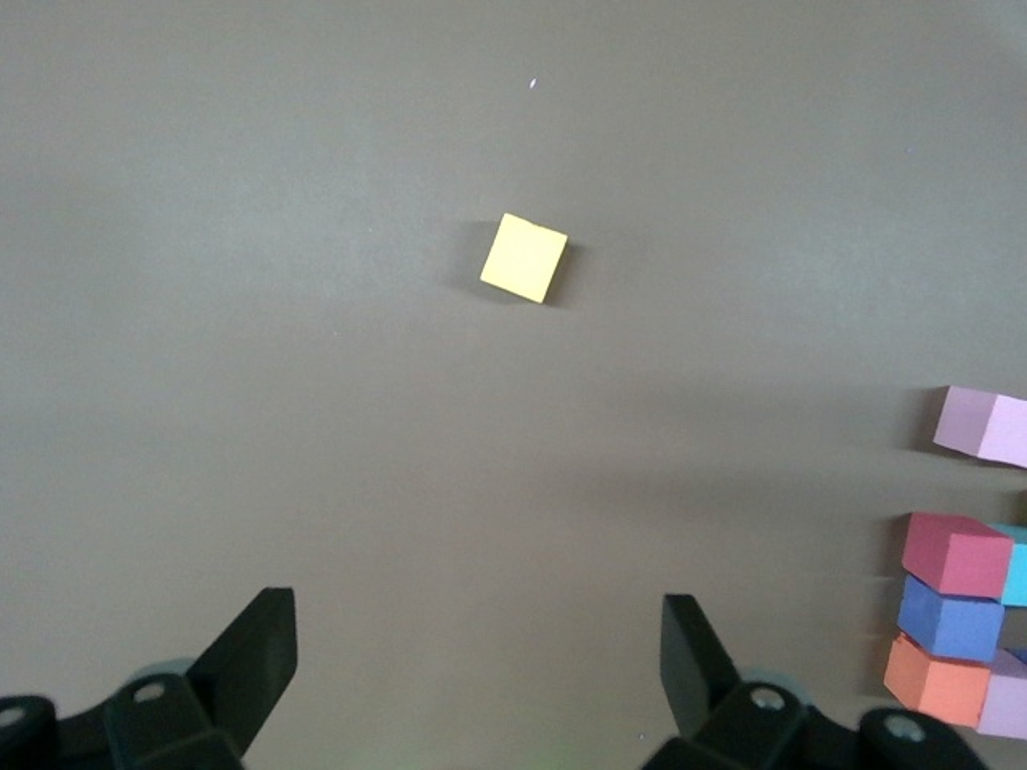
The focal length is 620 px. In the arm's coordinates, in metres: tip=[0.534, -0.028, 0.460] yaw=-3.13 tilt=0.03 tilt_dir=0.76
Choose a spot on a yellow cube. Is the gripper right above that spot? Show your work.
Yellow cube: pixel (525, 252)
Where the gripper would land: (520, 402)
Error right in the picture ≈ 0.009 m
Error up in the picture ≈ 0.142 m
Picture right, in the arm's axes = (cos(yaw), sin(yaw)) = (cos(-3.13), sin(-3.13)) = (-1.000, -0.012)
Picture up, in the arm's axes = (-sin(yaw), cos(yaw)) = (0.012, -1.000)
Move = error right * picture right + error up * picture up = 0.009 * (-1.000, -0.012) + 0.142 * (0.012, -1.000) = (-0.007, -0.142) m
New position = tip + move = (0.534, -0.028) + (-0.007, -0.142) = (0.527, -0.170) m
Distance to move = sqrt((-0.007)^2 + (-0.142)^2) = 0.142 m
Lined up (within 0.02 m)? 0.142 >= 0.02, so no
